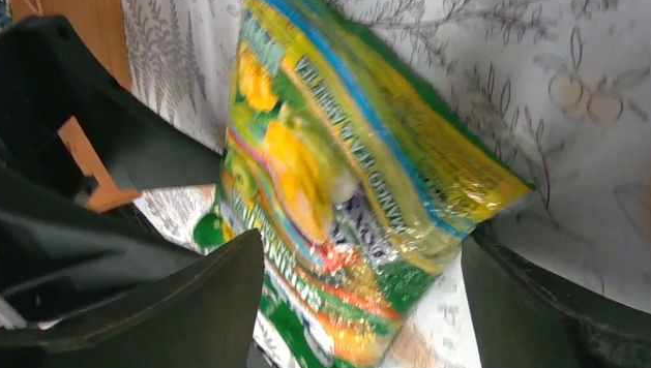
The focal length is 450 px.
more distant: the spot at (302,346) or the spot at (445,245)	the spot at (302,346)
range to the spot at (272,349)	315 millimeters
the spot at (368,259) vs the spot at (576,345) nearer	the spot at (576,345)
